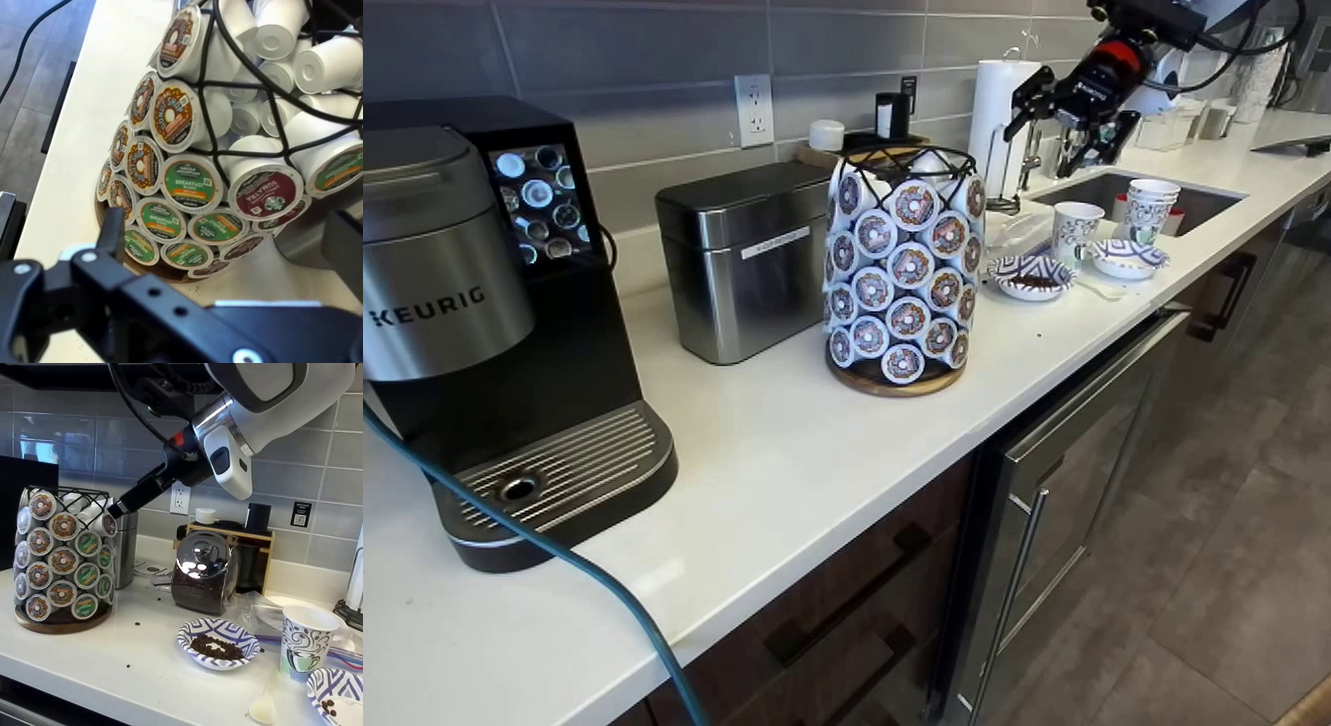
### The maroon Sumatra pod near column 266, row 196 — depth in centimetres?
25.6

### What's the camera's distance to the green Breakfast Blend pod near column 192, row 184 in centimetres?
27.6

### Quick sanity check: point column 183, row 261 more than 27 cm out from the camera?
Yes

